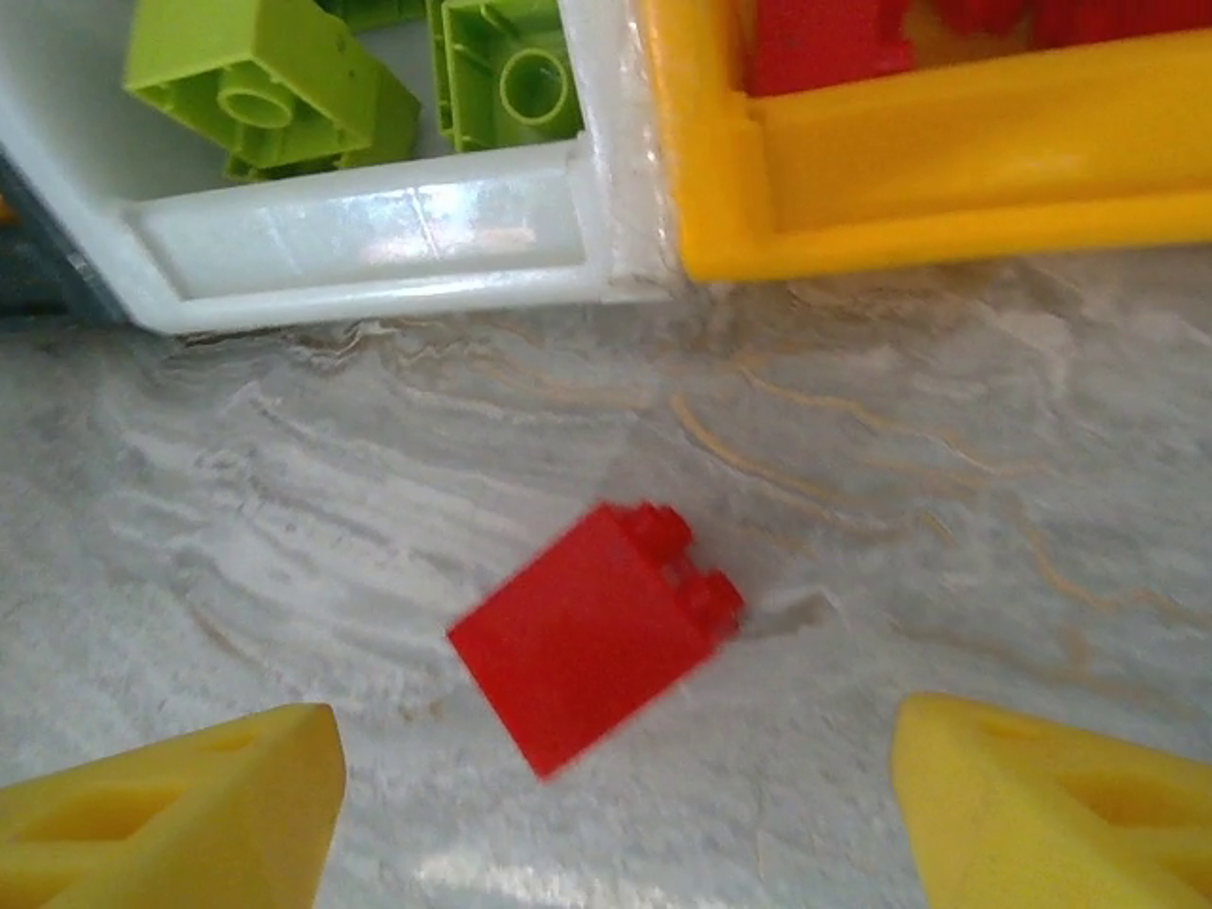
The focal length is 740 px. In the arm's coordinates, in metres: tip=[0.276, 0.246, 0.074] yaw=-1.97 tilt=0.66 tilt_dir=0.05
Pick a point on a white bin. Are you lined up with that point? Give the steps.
White bin: pixel (444, 231)
Spot straight below the gripper: (672, 696)
Gap right in the picture ≈ -0.036 m
Gap up in the picture ≈ 0.080 m
Picture right, in the arm's axes = (cos(yaw), sin(yaw)) = (cos(-1.97), sin(-1.97)) = (-0.389, -0.921)
Picture up, in the arm's axes = (-sin(yaw), cos(yaw)) = (0.921, -0.389)
Move = gap right × picture right + gap up × picture up = -0.036 × (-0.389, -0.921) + 0.080 × (0.921, -0.389) = (0.088, 0.002) m
New position = tip + move = (0.276, 0.246) + (0.088, 0.002) = (0.364, 0.248) m
Distance to move = √(0.088² + 0.002²) = 0.088 m
Lined up (within 0.02 m)? 0.088 ≥ 0.02, so no
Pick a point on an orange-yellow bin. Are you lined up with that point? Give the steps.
Orange-yellow bin: pixel (1080, 146)
Spot straight below the gripper: (672, 696)
Gap right in the picture ≈ 0.063 m
Gap up in the picture ≈ 0.077 m
Picture right, in the arm's axes = (cos(yaw), sin(yaw)) = (cos(-1.97), sin(-1.97)) = (-0.389, -0.921)
Picture up, in the arm's axes = (-sin(yaw), cos(yaw)) = (0.921, -0.389)
Move = gap right × picture right + gap up × picture up = 0.063 × (-0.389, -0.921) + 0.077 × (0.921, -0.389) = (0.046, -0.088) m
New position = tip + move = (0.276, 0.246) + (0.046, -0.088) = (0.322, 0.158) m
Distance to move = √(0.046² + (-0.088)²) = 0.099 m
Lined up (within 0.02 m)? 0.099 ≥ 0.02, so no
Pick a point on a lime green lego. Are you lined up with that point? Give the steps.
Lime green lego: pixel (271, 76)
Spot straight below the gripper: (672, 696)
Gap right in the picture ≈ -0.063 m
Gap up in the picture ≈ 0.108 m
Picture right, in the arm's axes = (cos(yaw), sin(yaw)) = (cos(-1.97), sin(-1.97)) = (-0.389, -0.921)
Picture up, in the arm's axes = (-sin(yaw), cos(yaw)) = (0.921, -0.389)
Move = gap right × picture right + gap up × picture up = -0.063 × (-0.389, -0.921) + 0.108 × (0.921, -0.389) = (0.124, 0.016) m
New position = tip + move = (0.276, 0.246) + (0.124, 0.016) = (0.400, 0.262) m
Distance to move = √(0.124² + 0.016²) = 0.125 m
Lined up (within 0.02 m)? 0.125 ≥ 0.02, so no
